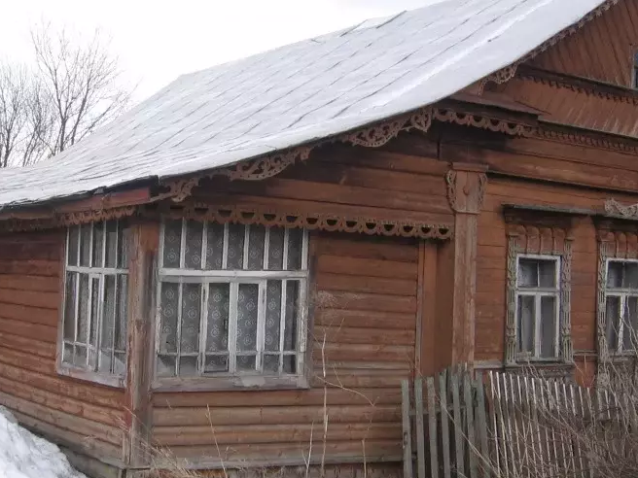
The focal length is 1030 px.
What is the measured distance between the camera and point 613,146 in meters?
10.9

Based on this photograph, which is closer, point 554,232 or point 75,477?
point 75,477

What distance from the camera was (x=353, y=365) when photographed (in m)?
8.92

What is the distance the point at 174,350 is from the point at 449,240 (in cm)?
279

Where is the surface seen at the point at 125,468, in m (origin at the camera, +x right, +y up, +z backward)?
(-1.45, -1.72, -7.79)

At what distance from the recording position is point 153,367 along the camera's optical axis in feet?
26.1

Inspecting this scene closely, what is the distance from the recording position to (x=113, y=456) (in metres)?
8.12

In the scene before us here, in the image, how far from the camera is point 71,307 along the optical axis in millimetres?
9175

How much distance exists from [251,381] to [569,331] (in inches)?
151

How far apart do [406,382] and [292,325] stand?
105 centimetres

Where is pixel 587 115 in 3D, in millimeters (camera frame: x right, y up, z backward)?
(2759, 1272, -10549)

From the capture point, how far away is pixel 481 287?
9806 mm

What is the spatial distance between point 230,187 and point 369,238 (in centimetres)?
158

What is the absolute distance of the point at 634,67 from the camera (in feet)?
36.4

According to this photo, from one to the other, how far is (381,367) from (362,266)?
3.01ft

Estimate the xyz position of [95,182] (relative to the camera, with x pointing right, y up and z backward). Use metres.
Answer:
(-1.73, 0.44, -7.99)

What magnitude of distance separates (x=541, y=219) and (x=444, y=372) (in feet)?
7.62

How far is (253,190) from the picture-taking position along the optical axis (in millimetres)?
8132

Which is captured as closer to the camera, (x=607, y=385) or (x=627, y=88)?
(x=607, y=385)

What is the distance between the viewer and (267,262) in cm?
846
